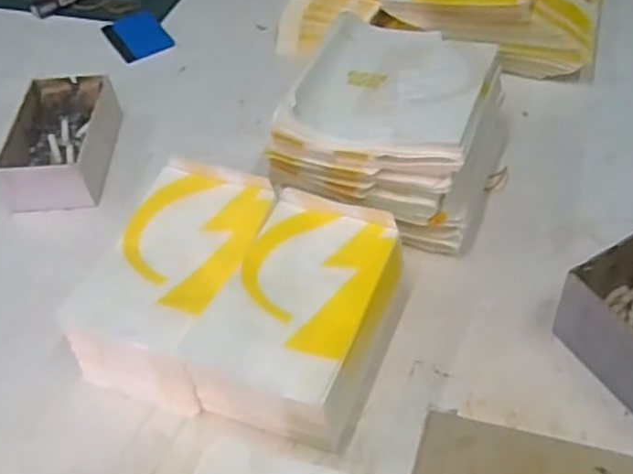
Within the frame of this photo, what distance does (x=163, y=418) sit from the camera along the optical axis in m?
0.580

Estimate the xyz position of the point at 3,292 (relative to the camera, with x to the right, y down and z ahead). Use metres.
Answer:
(-0.303, 0.054, 0.691)

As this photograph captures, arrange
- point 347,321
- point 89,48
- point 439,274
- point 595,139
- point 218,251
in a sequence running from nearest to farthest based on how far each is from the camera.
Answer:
1. point 347,321
2. point 218,251
3. point 439,274
4. point 595,139
5. point 89,48

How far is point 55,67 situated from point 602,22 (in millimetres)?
718

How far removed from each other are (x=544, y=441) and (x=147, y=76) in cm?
65.5

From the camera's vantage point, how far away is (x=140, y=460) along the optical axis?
0.557m

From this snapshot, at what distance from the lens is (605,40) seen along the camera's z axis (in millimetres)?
872

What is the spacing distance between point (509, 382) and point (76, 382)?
0.369 metres

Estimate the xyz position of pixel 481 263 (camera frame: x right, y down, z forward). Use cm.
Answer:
(15.6, 2.6, 65.4)

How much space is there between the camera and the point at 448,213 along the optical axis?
2.100 ft

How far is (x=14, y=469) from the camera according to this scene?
1.834ft

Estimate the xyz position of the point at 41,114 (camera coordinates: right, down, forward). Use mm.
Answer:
(-317, -141, 825)

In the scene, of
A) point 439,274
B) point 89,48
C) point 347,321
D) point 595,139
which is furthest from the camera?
point 89,48

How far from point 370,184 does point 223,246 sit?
0.149m

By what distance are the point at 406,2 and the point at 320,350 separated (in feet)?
1.635

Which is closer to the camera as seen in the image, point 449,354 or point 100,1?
point 449,354

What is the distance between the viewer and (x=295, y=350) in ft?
1.699

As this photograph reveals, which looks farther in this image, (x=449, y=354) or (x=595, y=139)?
(x=595, y=139)

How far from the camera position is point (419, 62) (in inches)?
27.84

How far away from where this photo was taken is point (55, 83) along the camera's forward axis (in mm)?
831

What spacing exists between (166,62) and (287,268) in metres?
0.477

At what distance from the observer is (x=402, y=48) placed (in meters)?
0.729
